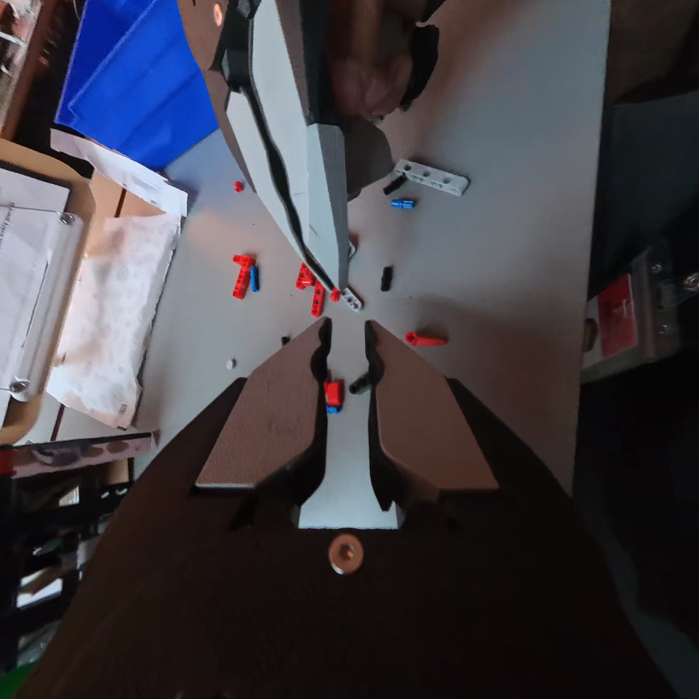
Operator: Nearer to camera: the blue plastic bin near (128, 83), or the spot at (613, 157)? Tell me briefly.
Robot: The spot at (613, 157) is the nearer one.
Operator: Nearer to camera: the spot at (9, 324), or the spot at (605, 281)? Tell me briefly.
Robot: The spot at (605, 281) is the nearer one.
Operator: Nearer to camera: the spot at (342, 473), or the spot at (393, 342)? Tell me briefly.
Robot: The spot at (393, 342) is the nearer one.
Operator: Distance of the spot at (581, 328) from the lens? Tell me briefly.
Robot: Maybe 14.0 cm.
